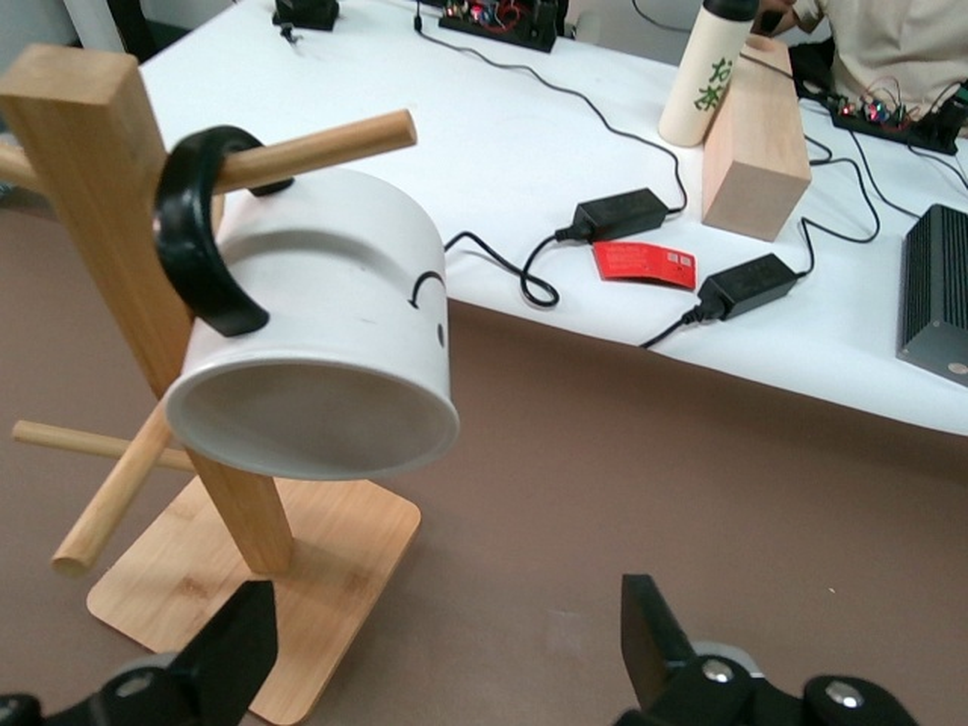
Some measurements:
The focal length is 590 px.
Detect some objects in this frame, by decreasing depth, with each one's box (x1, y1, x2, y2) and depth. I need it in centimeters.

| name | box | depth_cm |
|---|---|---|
| circuit board | [827, 98, 957, 156] | 97.4 |
| white bottle | [658, 0, 759, 147] | 73.2 |
| black power adapter | [555, 188, 669, 242] | 67.9 |
| wooden block | [702, 36, 811, 240] | 66.8 |
| red packet | [593, 242, 696, 290] | 65.3 |
| black power adapter | [699, 254, 799, 321] | 62.5 |
| black metal box | [897, 204, 968, 386] | 61.7 |
| wooden block | [88, 478, 420, 724] | 41.3 |
| white mug | [156, 169, 458, 479] | 18.6 |
| wooden mug rack | [0, 45, 420, 724] | 14.4 |

